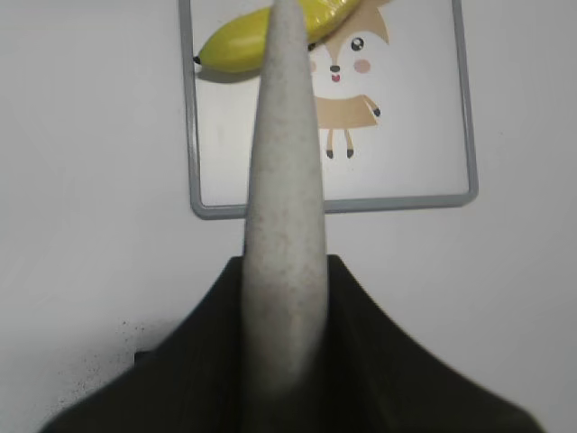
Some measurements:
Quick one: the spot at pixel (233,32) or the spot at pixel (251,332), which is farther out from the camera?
the spot at pixel (233,32)
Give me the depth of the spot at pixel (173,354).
75 millimeters
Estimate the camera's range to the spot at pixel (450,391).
63 millimeters
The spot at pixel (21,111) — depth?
311 millimeters
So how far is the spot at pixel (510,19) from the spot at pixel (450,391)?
392 millimeters
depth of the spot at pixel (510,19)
372 millimeters
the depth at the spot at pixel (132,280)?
316 millimeters
